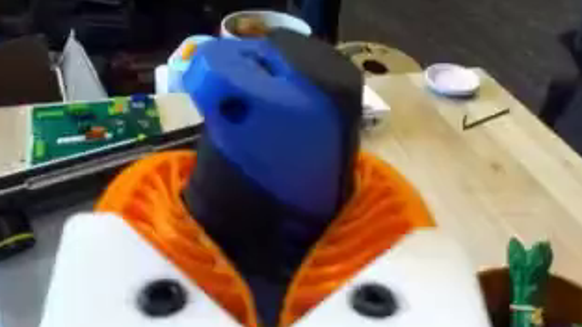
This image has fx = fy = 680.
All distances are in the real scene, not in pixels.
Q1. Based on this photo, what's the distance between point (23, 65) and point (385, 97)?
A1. roughly 0.606 m

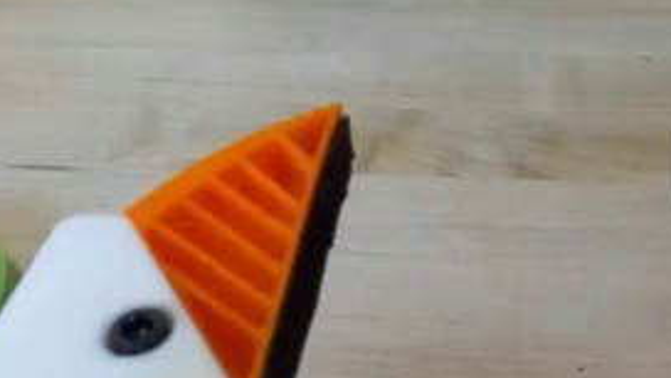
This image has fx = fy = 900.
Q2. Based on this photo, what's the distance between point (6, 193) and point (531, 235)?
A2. roughly 0.233 m

